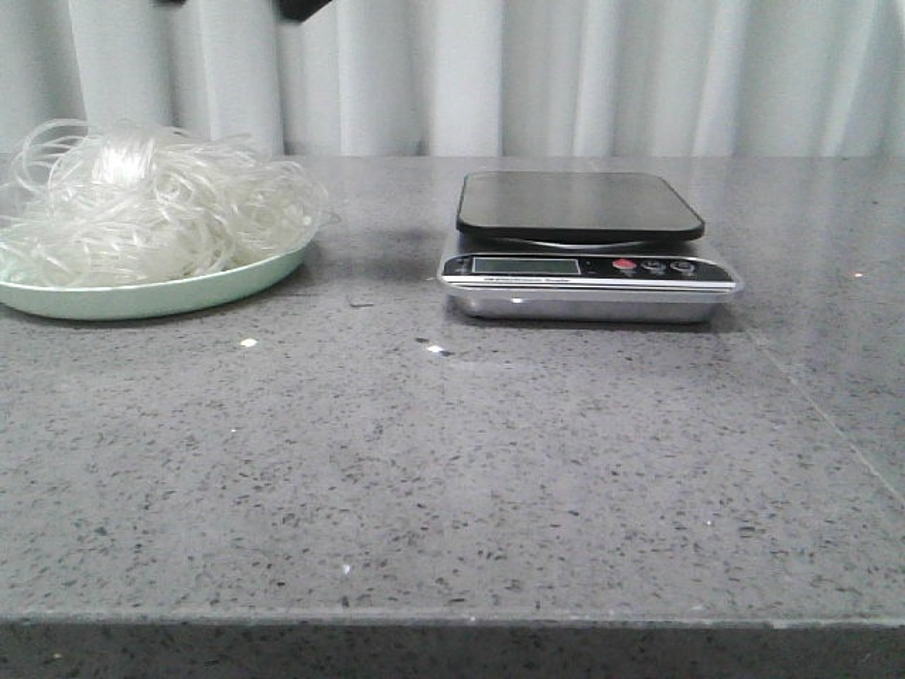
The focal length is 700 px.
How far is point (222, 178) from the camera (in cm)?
36.0
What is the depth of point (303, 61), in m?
0.789
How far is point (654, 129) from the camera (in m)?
0.822
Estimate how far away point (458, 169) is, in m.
0.777
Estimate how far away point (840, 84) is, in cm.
73.9
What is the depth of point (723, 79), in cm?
72.9
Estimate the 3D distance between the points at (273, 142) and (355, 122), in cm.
9.8
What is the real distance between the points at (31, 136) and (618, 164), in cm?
65.9
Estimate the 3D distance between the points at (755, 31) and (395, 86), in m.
0.412
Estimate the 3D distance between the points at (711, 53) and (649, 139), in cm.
12.0
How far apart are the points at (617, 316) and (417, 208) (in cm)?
56.3
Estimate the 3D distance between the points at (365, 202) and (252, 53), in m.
0.192
